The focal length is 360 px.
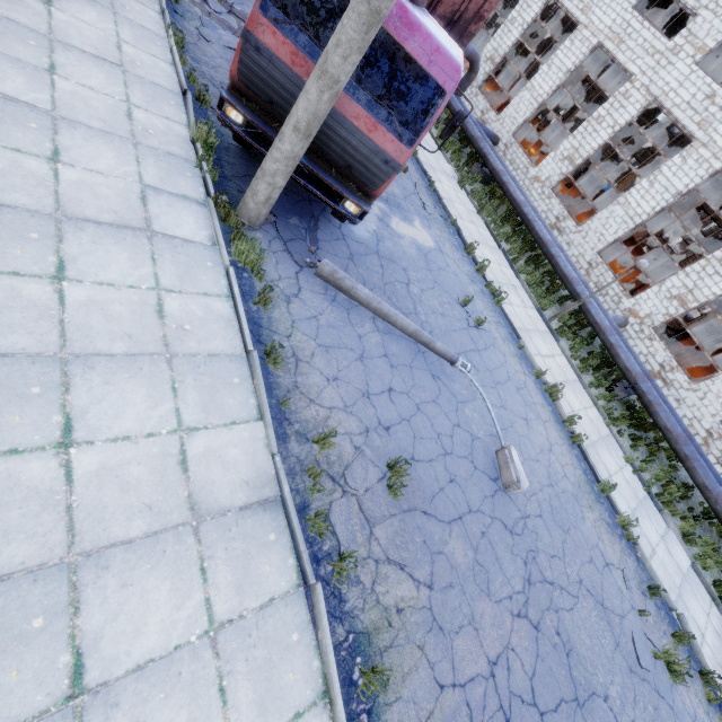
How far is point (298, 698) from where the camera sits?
3.54 meters

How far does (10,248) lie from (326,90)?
13.8ft

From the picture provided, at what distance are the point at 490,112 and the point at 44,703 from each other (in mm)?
28293

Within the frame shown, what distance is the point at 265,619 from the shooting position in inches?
146

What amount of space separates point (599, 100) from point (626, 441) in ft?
120

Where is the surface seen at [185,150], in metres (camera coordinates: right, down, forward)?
(-3.16, -3.80, 6.51)

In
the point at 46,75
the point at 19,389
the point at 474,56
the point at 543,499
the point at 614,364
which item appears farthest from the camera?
the point at 474,56

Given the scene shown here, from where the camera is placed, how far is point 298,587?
13.3ft

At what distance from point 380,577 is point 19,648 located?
3.49 meters

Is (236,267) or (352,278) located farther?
(352,278)

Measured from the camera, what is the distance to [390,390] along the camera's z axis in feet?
21.6

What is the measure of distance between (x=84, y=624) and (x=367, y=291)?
19.5ft

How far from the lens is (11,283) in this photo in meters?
3.85

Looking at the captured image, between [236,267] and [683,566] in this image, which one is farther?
[683,566]

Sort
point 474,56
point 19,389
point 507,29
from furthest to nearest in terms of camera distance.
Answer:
point 507,29, point 474,56, point 19,389

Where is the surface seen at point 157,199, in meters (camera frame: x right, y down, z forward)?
(-3.10, -2.47, 5.50)

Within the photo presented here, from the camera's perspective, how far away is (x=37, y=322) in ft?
12.5

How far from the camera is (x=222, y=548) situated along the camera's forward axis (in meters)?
3.79

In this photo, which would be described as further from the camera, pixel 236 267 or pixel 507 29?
pixel 507 29

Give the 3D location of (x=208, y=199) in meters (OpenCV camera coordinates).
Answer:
(-2.57, -2.72, 6.07)

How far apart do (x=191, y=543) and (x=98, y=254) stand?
145 inches

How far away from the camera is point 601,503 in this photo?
9.21m

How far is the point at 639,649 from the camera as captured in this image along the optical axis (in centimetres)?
705
